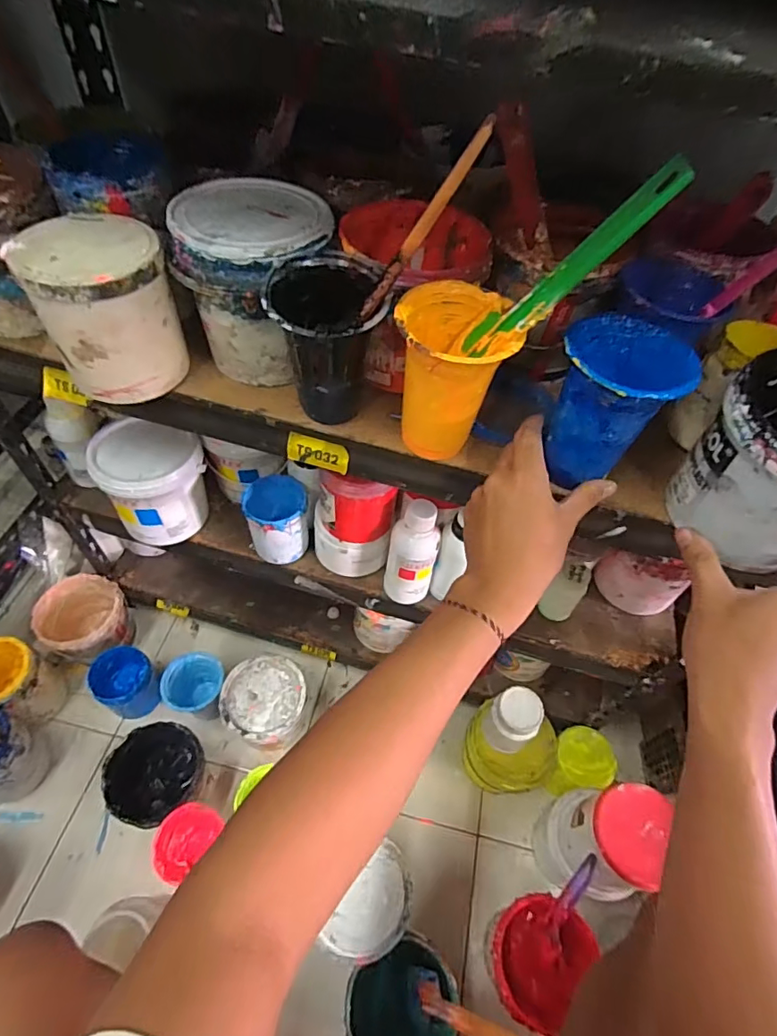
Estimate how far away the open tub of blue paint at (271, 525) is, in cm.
64.1
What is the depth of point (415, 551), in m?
0.579
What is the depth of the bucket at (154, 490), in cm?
64.5
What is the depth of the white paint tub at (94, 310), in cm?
41.2
